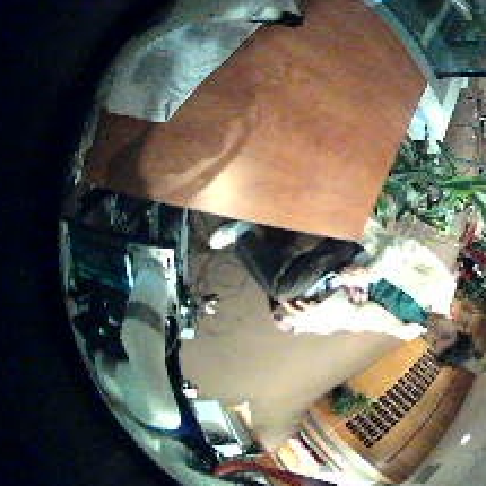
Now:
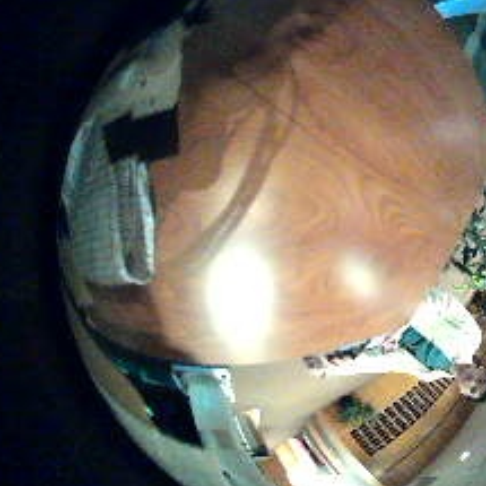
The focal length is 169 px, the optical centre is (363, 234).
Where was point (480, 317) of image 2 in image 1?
[465, 302]
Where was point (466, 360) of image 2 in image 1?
[440, 310]
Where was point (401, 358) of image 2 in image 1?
[372, 313]
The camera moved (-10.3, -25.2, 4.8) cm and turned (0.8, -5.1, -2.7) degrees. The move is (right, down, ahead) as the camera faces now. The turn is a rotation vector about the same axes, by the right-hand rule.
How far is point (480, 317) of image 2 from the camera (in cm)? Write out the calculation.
Same point in image 1: (465, 302)
Lens distortion: too large to triangulate
Depth ≈ 558.6 cm
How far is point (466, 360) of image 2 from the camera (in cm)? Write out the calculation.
Same point in image 1: (440, 310)
Lens distortion: too large to triangulate
Depth ≈ 66.6 cm
